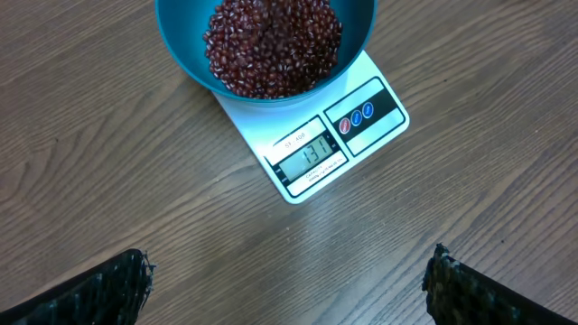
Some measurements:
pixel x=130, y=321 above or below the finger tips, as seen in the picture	below
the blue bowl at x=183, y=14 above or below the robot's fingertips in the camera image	above
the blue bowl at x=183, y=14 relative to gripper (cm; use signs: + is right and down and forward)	-9.1, -7.7, 20.8
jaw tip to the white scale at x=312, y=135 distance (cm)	20.5
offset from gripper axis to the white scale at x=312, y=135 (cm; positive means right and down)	2.2, 3.1
